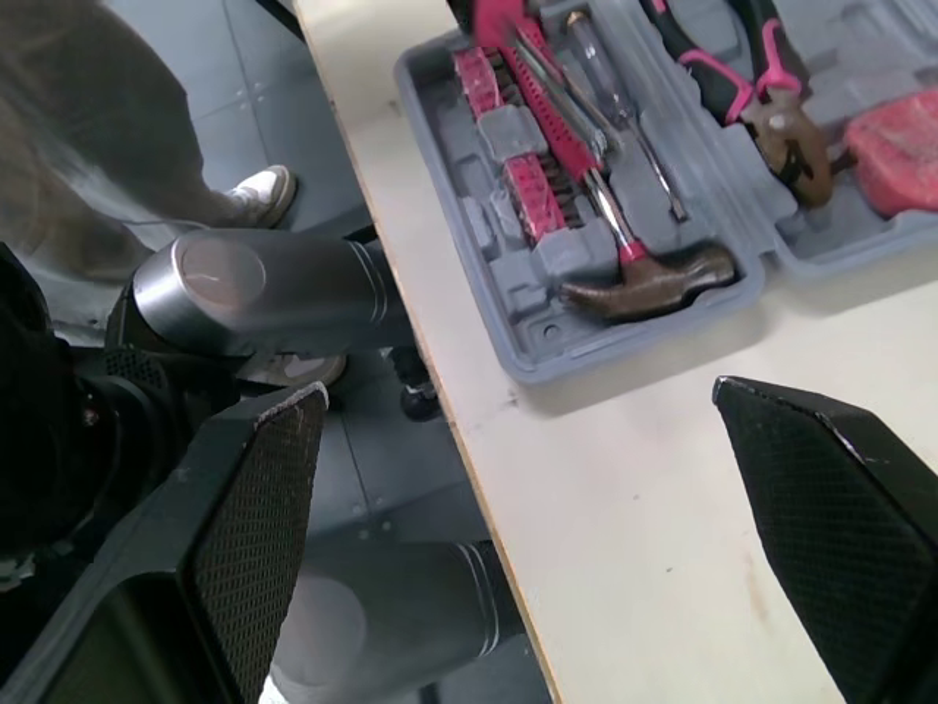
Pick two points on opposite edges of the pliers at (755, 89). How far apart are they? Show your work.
Real size ~ 4.9 cm
Opposite edges: (712, 114), (803, 63)
Size in pixels = sqrt((803 - 712)**2 + (114 - 63)**2) = 104 px
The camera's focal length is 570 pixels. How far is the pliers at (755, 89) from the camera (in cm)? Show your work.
Distance = focal length * real size / size in pixels = 570 * 4.9 / 104 = 26.9 cm
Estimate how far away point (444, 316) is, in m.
0.281
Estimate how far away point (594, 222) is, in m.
0.266
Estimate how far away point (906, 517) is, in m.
0.061
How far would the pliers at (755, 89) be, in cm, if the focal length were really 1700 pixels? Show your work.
Distance = focal length * real size / size in pixels = 1700 * 4.9 / 104 = 80.1 cm
